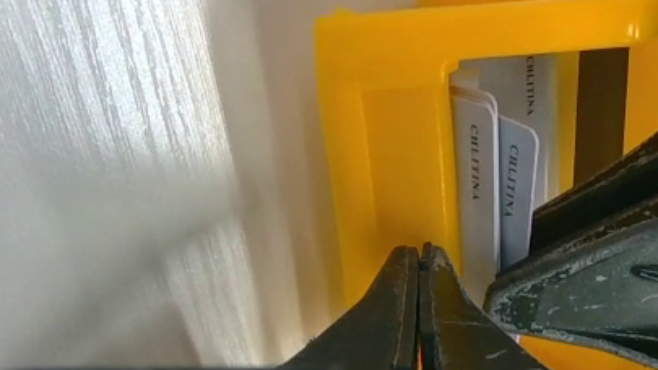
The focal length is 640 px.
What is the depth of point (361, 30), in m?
0.136
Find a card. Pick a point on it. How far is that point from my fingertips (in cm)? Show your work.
Where the fingertips would meet: at (420, 263), depth ≈ 14.9 cm
Card: at (517, 140), depth ≈ 13.9 cm
Ahead = object depth - fingertip depth = 13.9 - 14.9 = -1.0 cm
Right of the fingertips ≈ 2.1 cm
Down from the fingertips ≈ -2.8 cm
Straight-line distance = √(ahead² + right² + down²) = √((-1.0)² + 2.1² + (-2.8)²) = 3.6 cm
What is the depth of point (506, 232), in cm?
14.5
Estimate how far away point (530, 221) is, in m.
0.142
